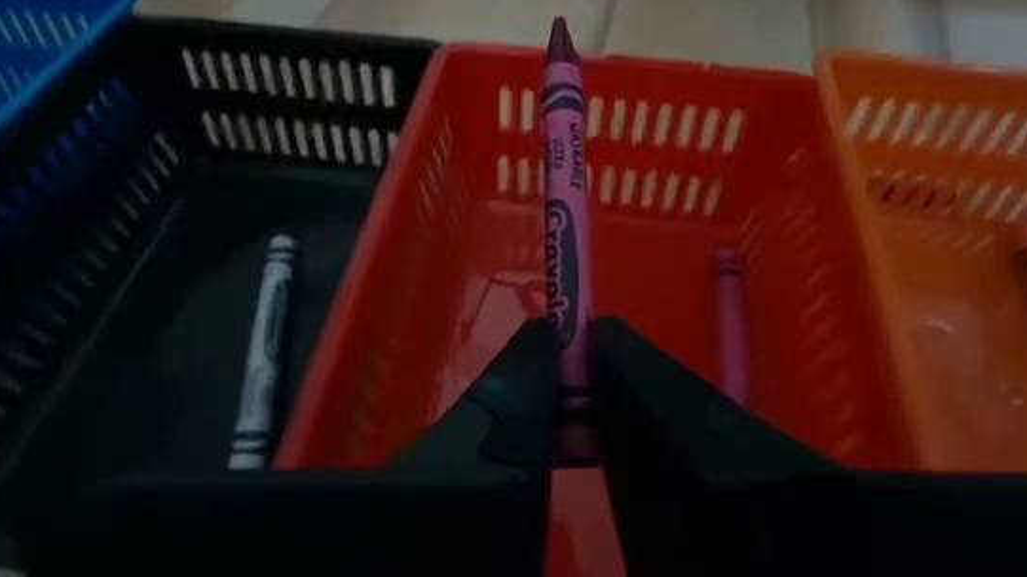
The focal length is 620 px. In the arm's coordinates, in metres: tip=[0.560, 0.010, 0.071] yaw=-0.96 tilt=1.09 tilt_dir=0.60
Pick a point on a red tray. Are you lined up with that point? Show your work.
Red tray: pixel (467, 255)
Going straight down, the gripper lands at: (574, 343)
Error right in the image ~ -0.024 m
Error up in the image ~ 0.072 m
Image right, in the arm's axes = (cos(yaw), sin(yaw)) = (cos(-0.96), sin(-0.96)) = (0.574, -0.819)
Image up, in the arm's axes = (-sin(yaw), cos(yaw)) = (0.819, 0.574)
Move = error right * image right + error up * image up = -0.024 * (0.574, -0.819) + 0.072 * (0.819, 0.574) = (0.045, 0.061) m
Goal = tip + move = (0.560, 0.010) + (0.045, 0.061) = (0.605, 0.071) m
Distance to move = sqrt(0.045**2 + 0.061**2) = 0.076 m
Lined up (within 0.02 m)? 0.076 >= 0.02, so no
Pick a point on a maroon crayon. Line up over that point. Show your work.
Maroon crayon: pixel (562, 179)
Going straight down, the gripper lands at: (574, 343)
Error right in the image ~ -0.002 m
Error up in the image ~ 0.023 m
Image right, in the arm's axes = (cos(yaw), sin(yaw)) = (cos(-0.96), sin(-0.96)) = (0.574, -0.819)
Image up, in the arm's axes = (-sin(yaw), cos(yaw)) = (0.819, 0.574)
Move = error right * image right + error up * image up = -0.002 * (0.574, -0.819) + 0.023 * (0.819, 0.574) = (0.018, 0.015) m
Goal = tip + move = (0.560, 0.010) + (0.018, 0.015) = (0.578, 0.025) m
Distance to move = sqrt(0.018**2 + 0.015**2) = 0.023 m
Already lined up (within 0.02 m)? 0.023 >= 0.02, so no
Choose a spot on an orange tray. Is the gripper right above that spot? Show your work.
Orange tray: pixel (963, 255)
Going straight down, the gripper lands at: (574, 343)
Error right in the image ~ 0.141 m
Error up in the image ~ 0.073 m
Image right, in the arm's axes = (cos(yaw), sin(yaw)) = (cos(-0.96), sin(-0.96)) = (0.574, -0.819)
Image up, in the arm's axes = (-sin(yaw), cos(yaw)) = (0.819, 0.574)
Move = error right * image right + error up * image up = 0.141 * (0.574, -0.819) + 0.073 * (0.819, 0.574) = (0.141, -0.074) m
Goal = tip + move = (0.560, 0.010) + (0.141, -0.074) = (0.701, -0.064) m
Distance to move = sqrt(0.141**2 + (-0.074)**2) = 0.159 m
Lined up (within 0.02 m)? 0.159 >= 0.02, so no
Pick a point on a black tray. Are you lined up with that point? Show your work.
Black tray: pixel (149, 274)
Going straight down, the gripper lands at: (574, 343)
Error right in the image ~ -0.129 m
Error up in the image ~ 0.065 m
Image right, in the arm's axes = (cos(yaw), sin(yaw)) = (cos(-0.96), sin(-0.96)) = (0.574, -0.819)
Image up, in the arm's axes = (-sin(yaw), cos(yaw)) = (0.819, 0.574)
Move = error right * image right + error up * image up = -0.129 * (0.574, -0.819) + 0.065 * (0.819, 0.574) = (-0.021, 0.143) m
Goal = tip + move = (0.560, 0.010) + (-0.021, 0.143) = (0.539, 0.153) m
Distance to move = sqrt((-0.021)**2 + 0.143**2) = 0.145 m
Lined up (within 0.02 m)? 0.145 >= 0.02, so no
